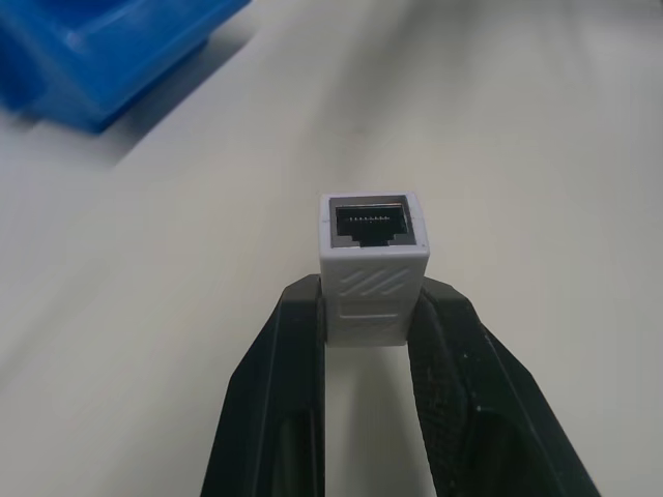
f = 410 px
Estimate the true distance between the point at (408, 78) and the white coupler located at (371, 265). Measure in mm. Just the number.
180

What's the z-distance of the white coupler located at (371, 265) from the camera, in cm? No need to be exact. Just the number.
8

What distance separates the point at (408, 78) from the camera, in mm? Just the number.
224

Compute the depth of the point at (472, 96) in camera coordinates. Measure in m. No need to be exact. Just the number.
0.22

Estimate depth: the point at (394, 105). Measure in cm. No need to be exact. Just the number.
21

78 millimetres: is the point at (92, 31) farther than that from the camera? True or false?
True.

